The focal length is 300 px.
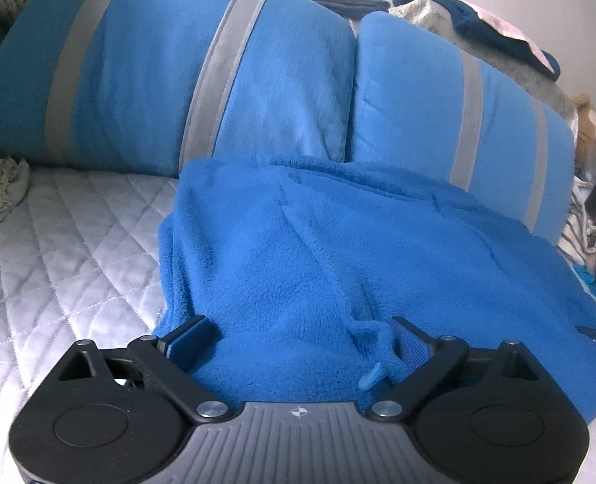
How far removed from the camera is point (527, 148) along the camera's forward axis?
438 millimetres

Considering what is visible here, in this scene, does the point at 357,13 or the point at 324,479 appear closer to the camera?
the point at 324,479

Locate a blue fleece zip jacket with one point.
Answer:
(319,259)

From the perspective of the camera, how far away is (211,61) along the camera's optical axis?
0.311 metres

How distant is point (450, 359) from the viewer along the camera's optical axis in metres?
0.076

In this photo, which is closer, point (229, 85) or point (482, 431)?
point (482, 431)

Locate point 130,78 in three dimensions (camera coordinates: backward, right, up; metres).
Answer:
(-0.284, -0.212, 0.207)

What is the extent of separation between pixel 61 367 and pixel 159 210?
289 millimetres

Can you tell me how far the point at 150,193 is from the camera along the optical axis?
0.349 meters

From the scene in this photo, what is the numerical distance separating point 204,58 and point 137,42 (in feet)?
0.325

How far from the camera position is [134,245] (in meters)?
0.268

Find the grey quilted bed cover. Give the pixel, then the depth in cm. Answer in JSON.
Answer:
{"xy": [61, 243], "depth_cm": 23.3}

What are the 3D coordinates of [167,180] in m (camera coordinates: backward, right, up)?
(-0.372, -0.180, 0.086)

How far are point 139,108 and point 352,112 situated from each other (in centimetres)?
29.7

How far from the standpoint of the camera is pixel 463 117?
15.97 inches

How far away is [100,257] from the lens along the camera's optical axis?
0.778 feet

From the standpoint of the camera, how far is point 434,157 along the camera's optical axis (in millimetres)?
416

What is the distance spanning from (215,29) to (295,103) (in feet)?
0.504

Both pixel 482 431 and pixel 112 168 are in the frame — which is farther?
pixel 112 168
